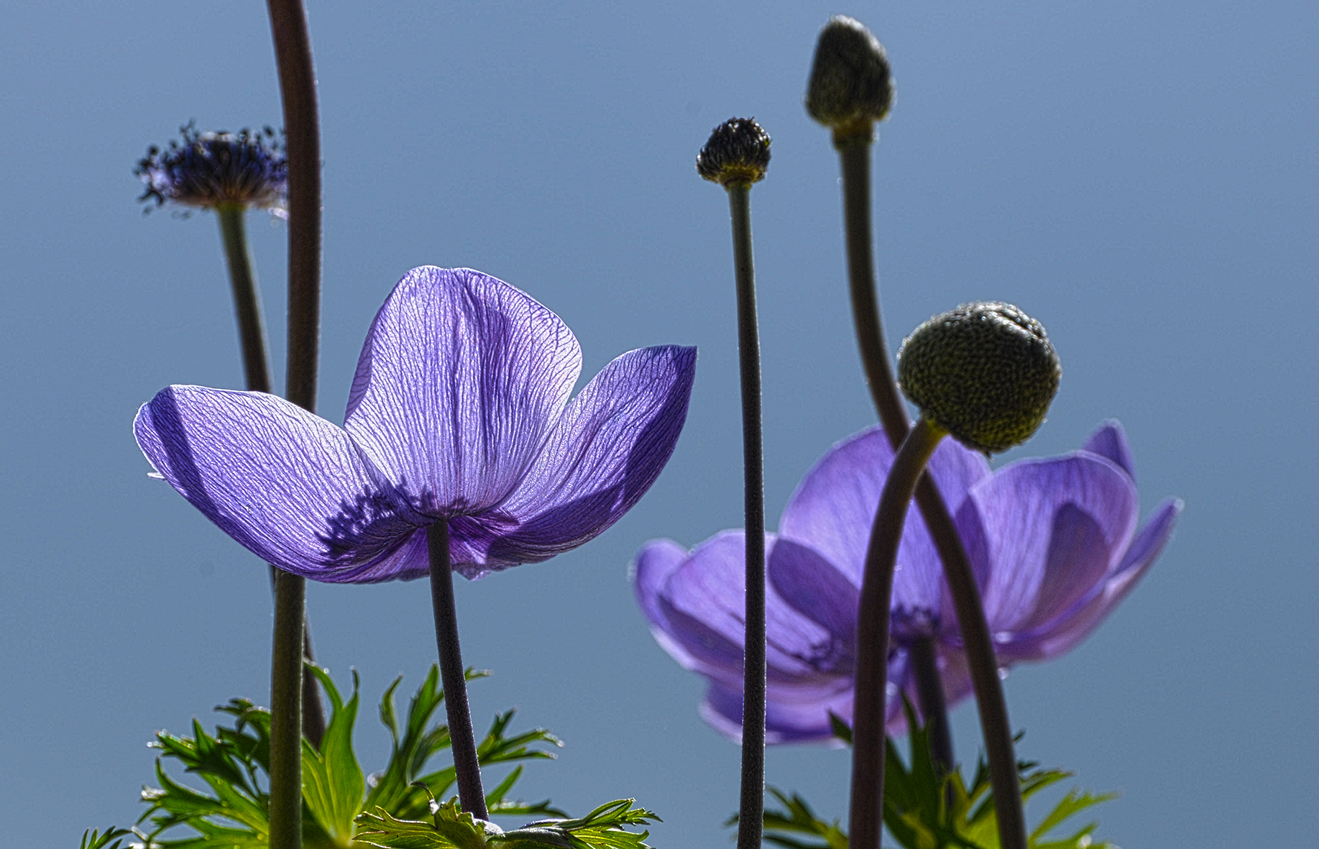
How much is the distance from the purple petal at (276, 482) to the dark seed pod at (982, 373)? ~3.0 in
I want the one farther from the camera, the purple petal at (276, 482) or the slender flower stem at (263, 381). the slender flower stem
Compute the depth of the purple anemone flower at (430, 441) in camera coordinates. ~8.7 in
Which one's further back, pixel (1113, 496) or the dark seed pod at (982, 373)? pixel (1113, 496)
What's the camera depth reading for pixel (1060, 490)? ~11.5 in
How far away does pixel (519, 366) sit from the point where this was shot? ~8.8 in
